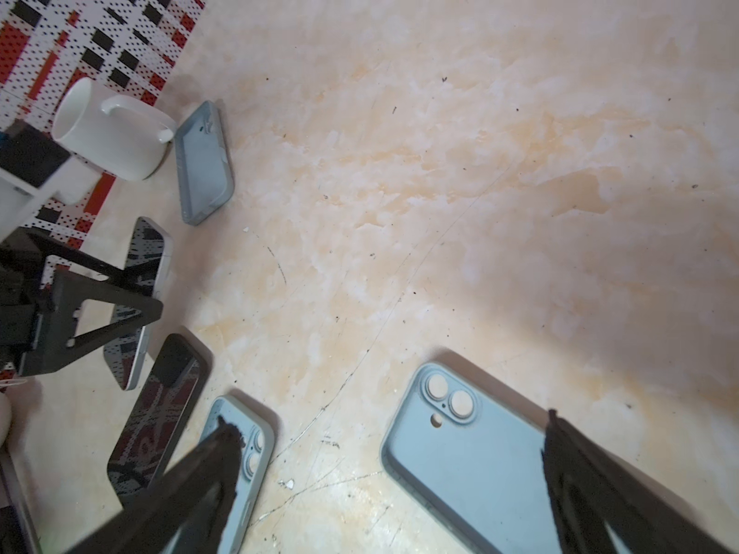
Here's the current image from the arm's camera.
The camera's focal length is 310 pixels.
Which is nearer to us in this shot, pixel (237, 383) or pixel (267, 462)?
Pixel (267, 462) is the nearer one.
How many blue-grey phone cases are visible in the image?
Three phone cases.
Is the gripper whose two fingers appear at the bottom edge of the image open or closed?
The gripper is open.
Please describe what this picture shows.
The picture shows phone cases, dark phone-like objects and a white mug on a pale, marbled surface, with a patterned cloth in one corner and black robotic grippers in view.
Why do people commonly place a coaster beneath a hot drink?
A coaster protects the table surface from heat and moisture marks.
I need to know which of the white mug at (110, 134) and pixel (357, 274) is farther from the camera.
the white mug at (110, 134)
